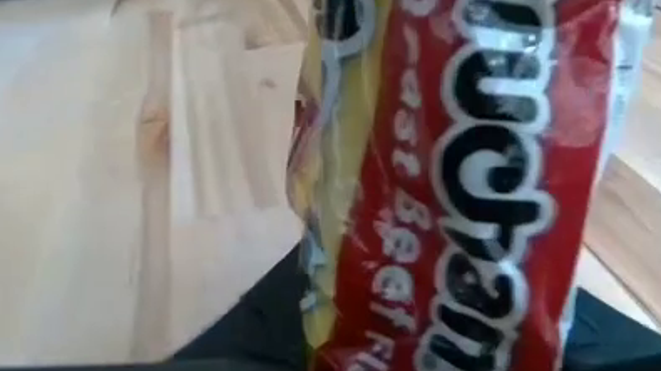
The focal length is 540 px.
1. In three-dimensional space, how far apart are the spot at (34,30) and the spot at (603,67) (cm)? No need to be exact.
Between the spot at (34,30) and the spot at (603,67), the distance is 41 centimeters.
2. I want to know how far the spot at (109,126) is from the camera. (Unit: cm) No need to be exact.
The picture puts the spot at (109,126) at a depth of 26 centimeters.
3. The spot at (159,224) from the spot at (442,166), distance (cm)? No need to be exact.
The direct distance between the spot at (159,224) and the spot at (442,166) works out to 16 centimeters.
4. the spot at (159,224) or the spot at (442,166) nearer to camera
Between the spot at (442,166) and the spot at (159,224), the nearer to the camera turns out to be the spot at (442,166).
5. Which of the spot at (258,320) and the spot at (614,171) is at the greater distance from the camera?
Of the spot at (258,320) and the spot at (614,171), the one sitting further away is the spot at (614,171).
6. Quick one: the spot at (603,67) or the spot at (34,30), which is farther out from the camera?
Depth comparison of the spot at (34,30) and the spot at (603,67): the farther is the spot at (34,30).
